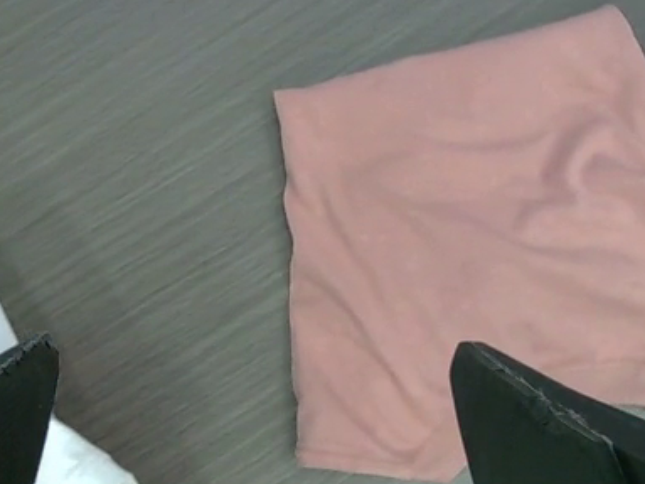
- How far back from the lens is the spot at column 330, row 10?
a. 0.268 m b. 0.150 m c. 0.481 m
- c
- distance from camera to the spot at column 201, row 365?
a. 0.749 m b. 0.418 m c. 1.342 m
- b
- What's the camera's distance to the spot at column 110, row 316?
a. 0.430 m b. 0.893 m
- a
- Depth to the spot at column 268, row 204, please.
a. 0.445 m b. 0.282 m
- a
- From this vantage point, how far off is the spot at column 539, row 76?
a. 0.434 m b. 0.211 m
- a
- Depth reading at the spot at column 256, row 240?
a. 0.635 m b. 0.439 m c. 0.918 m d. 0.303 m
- b
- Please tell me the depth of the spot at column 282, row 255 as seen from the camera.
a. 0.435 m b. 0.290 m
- a
